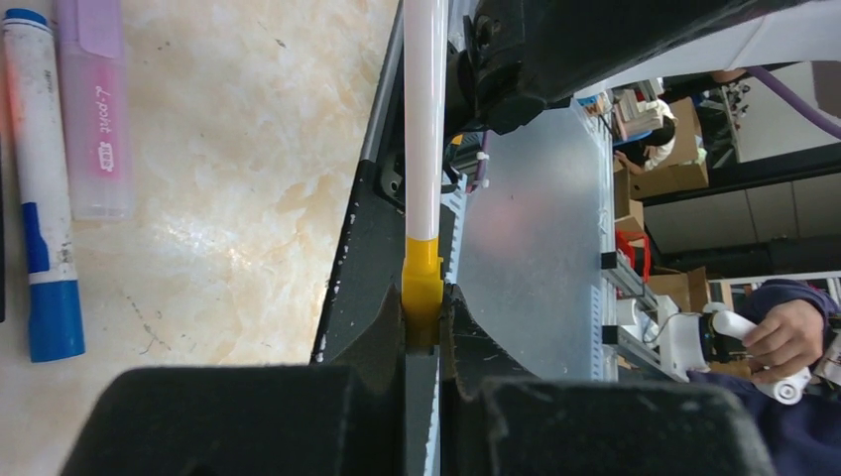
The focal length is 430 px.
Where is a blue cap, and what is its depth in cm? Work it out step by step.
Position in the image: (57, 334)
Opposite edges: (50, 283), (58, 359)
Span in pixels = √((58 - 50)² + (359 - 283)²) = 76 px
Real span ≈ 3.0 cm
Distance = focal length × real span / span in pixels = 430 × 3.0 / 76 = 17.0 cm
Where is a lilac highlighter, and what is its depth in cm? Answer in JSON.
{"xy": [91, 49], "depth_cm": 18.7}
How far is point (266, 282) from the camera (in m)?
0.254
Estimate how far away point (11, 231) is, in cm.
16.9
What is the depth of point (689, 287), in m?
3.072
